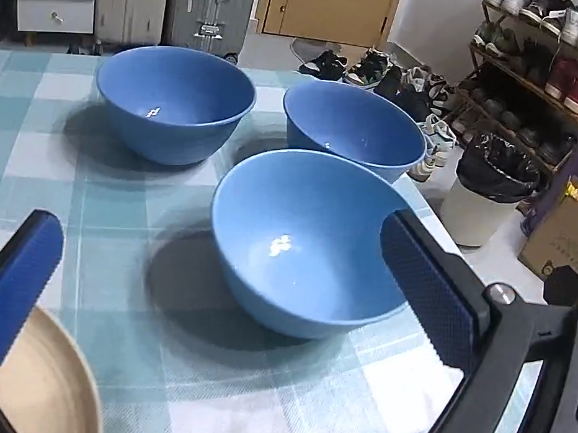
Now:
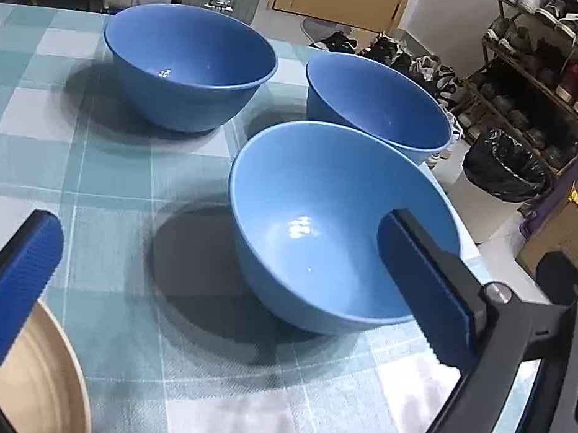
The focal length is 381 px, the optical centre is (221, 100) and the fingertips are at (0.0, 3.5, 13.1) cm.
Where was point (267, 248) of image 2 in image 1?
[249, 267]
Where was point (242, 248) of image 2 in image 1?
[225, 267]
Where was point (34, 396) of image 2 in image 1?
[53, 408]
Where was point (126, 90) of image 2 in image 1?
[119, 130]
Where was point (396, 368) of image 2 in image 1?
[381, 367]
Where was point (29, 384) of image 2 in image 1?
[48, 394]
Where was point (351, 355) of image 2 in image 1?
[337, 358]
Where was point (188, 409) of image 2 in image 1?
[189, 408]
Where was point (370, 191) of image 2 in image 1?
[347, 207]
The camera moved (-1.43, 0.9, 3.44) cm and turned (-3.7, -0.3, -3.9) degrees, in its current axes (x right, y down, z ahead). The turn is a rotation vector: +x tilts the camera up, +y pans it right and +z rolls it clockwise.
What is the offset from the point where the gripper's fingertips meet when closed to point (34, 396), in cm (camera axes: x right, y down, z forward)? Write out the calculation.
In image 1: (53, 408)
Lens distortion: too large to triangulate
Depth by eye ≈ 13.7 cm
Right of the camera ≈ -9.9 cm
Down from the camera ≈ 15.7 cm
Offset = (right, down, depth) - fingertips = (-9.9, 15.7, 13.7) - (0.0, 3.5, 13.1) = (-9.9, 12.2, 0.6) cm
Between the fingers? no
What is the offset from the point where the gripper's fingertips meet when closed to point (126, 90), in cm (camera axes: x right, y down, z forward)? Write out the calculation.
In image 1: (119, 130)
Lens distortion: small
Without the rotation = (119, 130) rotated by (3.7, 0.3, 3.9) degrees = (120, 98)
Parallax in y = 98 - 90 = 8 px, too small to triangulate
Depth by eye ≈ 33.6 cm
Right of the camera ≈ -8.5 cm
Down from the camera ≈ -1.0 cm
Offset = (right, down, depth) - fingertips = (-8.5, -1.0, 33.6) - (0.0, 3.5, 13.1) = (-8.5, -4.5, 20.5) cm
Between the fingers? no
